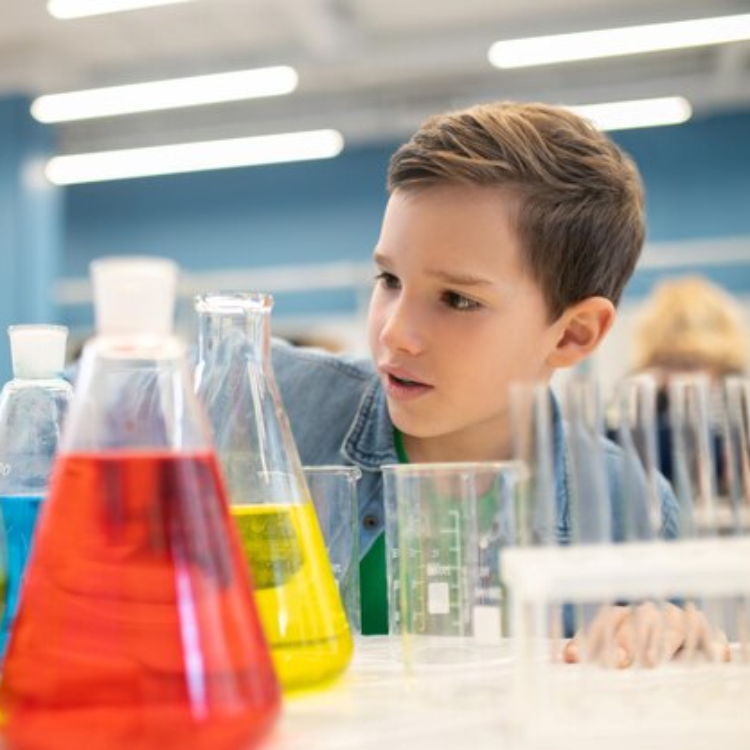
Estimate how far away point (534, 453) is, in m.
0.465
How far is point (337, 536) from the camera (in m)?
0.657
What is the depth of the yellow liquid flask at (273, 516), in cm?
55.4
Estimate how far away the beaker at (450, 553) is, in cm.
57.1
